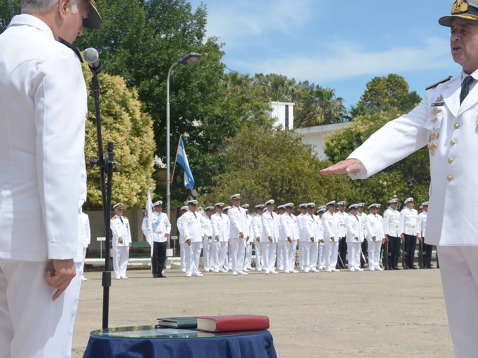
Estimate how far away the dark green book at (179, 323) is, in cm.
457.0
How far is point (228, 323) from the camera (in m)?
4.14
